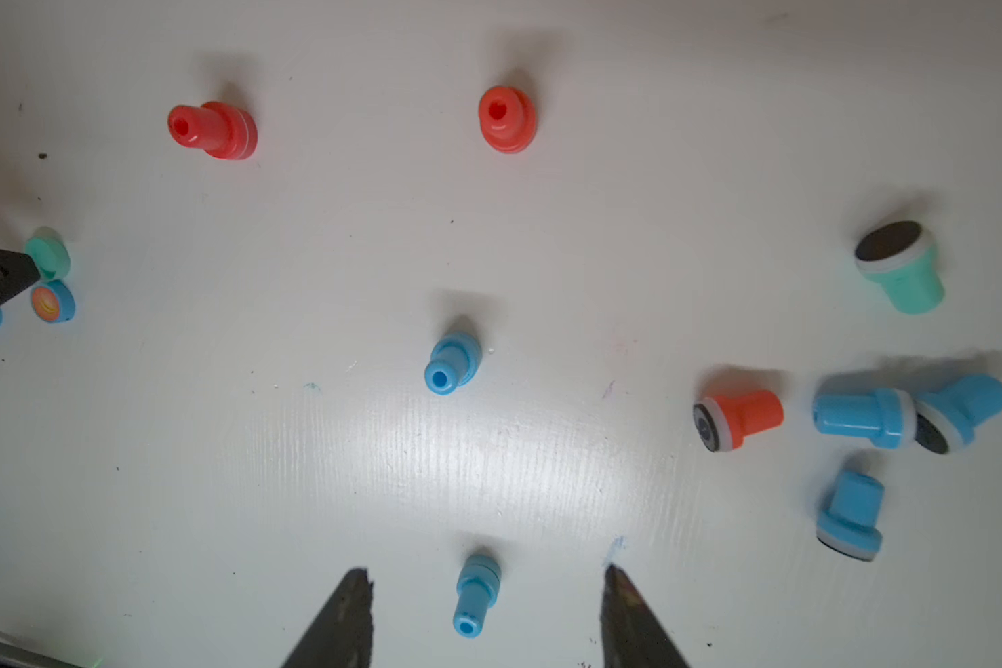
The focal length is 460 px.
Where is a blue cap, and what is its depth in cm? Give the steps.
Location: (848, 532)
Edge pixels: (842, 553), (869, 477)
Apparent size = sqrt((869 - 842)**2 + (553 - 477)**2) = 81 px
Actual size ~ 3.7 cm
Depth = focal length * actual size / apparent size = 460 * 3.7 / 81 = 21.0 cm
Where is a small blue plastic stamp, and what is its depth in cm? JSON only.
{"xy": [455, 357], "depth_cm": 23.3}
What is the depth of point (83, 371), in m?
0.30
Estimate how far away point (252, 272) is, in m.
0.26
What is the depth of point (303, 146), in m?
0.24
